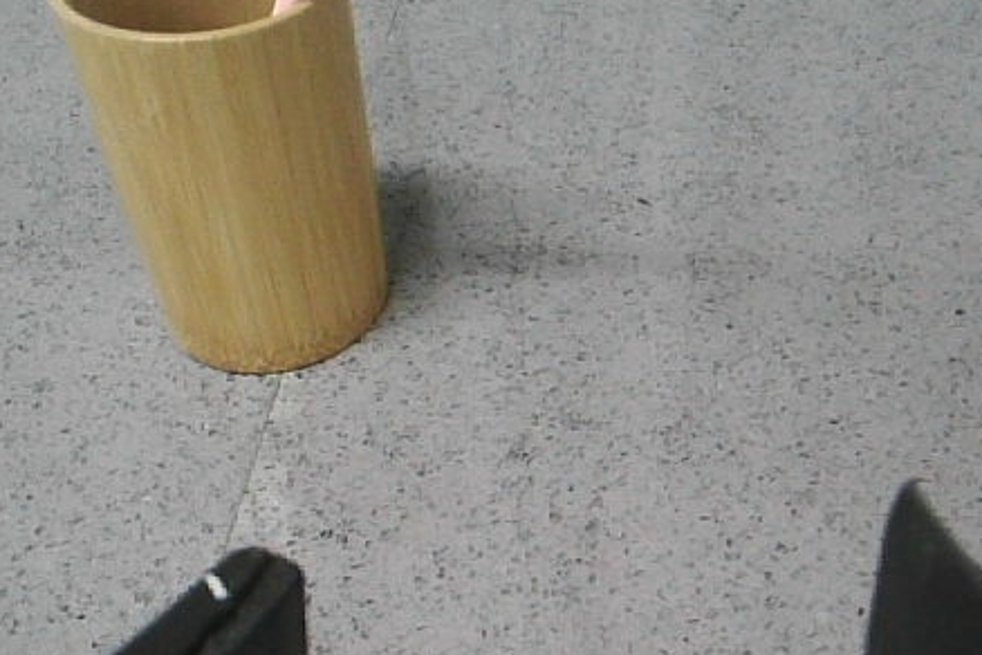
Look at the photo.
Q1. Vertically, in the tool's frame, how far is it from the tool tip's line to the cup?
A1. 1.4 centimetres up.

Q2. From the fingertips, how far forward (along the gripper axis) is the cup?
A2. 20.7 centimetres.

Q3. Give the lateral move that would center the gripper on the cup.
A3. 9.5 centimetres to the left.

